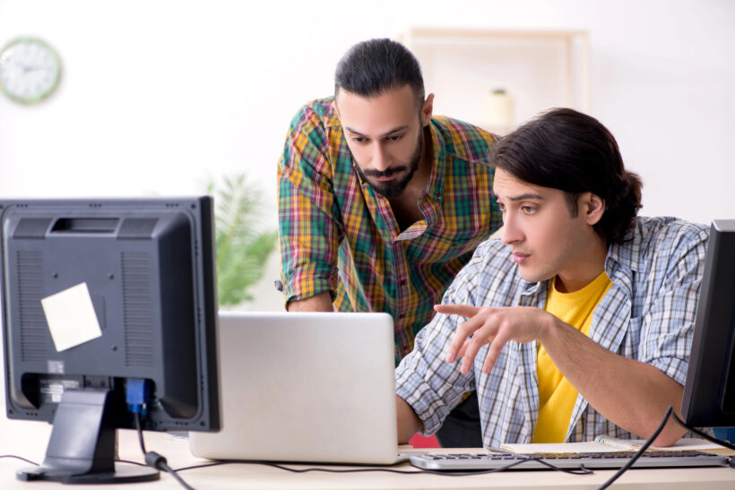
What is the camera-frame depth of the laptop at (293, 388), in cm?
278.9
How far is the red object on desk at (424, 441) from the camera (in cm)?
350.0
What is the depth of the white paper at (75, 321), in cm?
273.0
